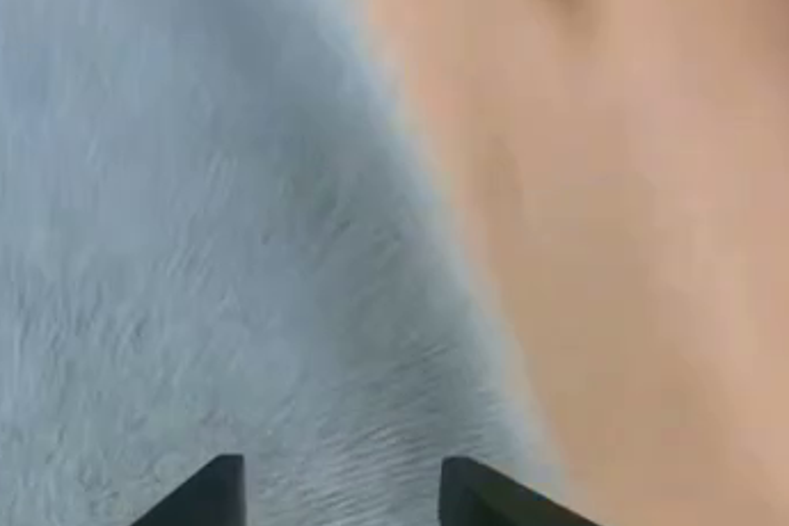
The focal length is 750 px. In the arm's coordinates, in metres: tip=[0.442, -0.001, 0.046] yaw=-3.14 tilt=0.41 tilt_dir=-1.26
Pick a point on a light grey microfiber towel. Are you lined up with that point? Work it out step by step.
Light grey microfiber towel: at (90, 250)
Where the gripper would land: (370, 456)
Offset right in the image ≈ -0.060 m
Offset up in the image ≈ 0.044 m
Image right, in the arm's axes = (cos(yaw), sin(yaw)) = (cos(-3.14), sin(-3.14)) = (-1.000, -0.002)
Image up, in the arm's axes = (-sin(yaw), cos(yaw)) = (0.002, -1.000)
Move = offset right × image right + offset up × image up = -0.060 × (-1.000, -0.002) + 0.044 × (0.002, -1.000) = (0.060, -0.044) m
New position = tip + move = (0.442, -0.001) + (0.060, -0.044) = (0.502, -0.045) m
Distance to move = √(0.060² + (-0.044)²) = 0.074 m
Lined up (within 0.02 m)? 0.074 ≥ 0.02, so no
